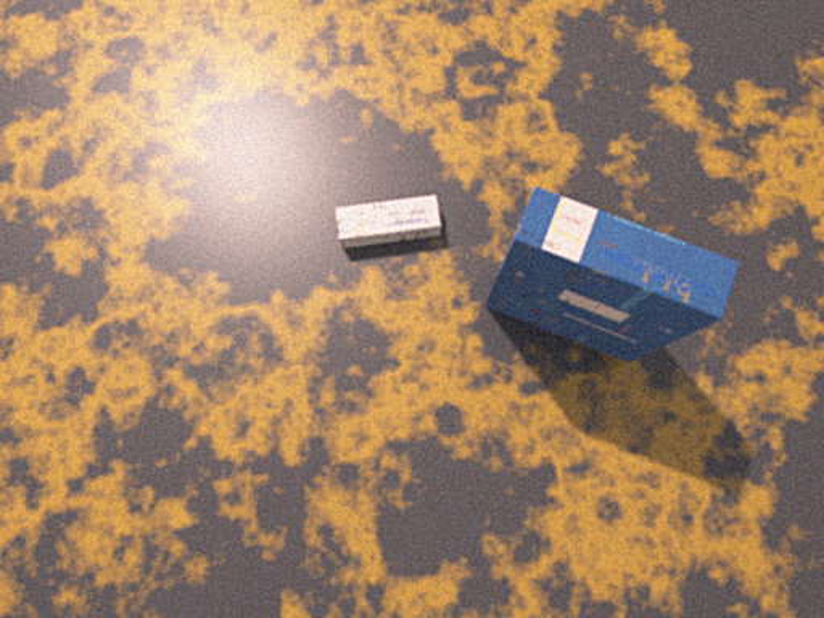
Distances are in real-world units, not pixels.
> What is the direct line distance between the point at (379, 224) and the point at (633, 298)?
0.186 m.
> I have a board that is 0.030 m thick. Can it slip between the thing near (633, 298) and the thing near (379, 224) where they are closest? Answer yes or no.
Yes.
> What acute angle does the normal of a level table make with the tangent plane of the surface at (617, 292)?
0°.
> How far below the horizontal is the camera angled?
77°.
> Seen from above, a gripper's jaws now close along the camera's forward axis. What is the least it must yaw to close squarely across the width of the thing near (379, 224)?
8°.
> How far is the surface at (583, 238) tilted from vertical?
90°.
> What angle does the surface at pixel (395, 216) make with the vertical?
90°.
